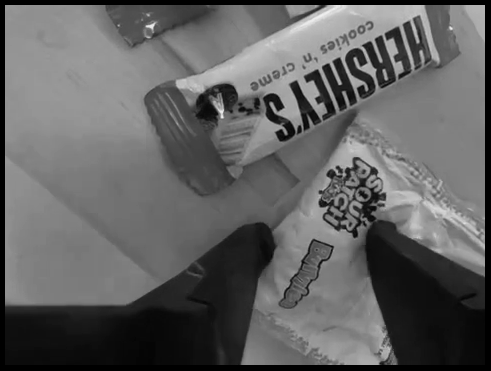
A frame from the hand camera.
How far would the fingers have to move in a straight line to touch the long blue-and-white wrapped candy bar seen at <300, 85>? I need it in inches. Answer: 2
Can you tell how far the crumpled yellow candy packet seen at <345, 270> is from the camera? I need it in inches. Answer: 4
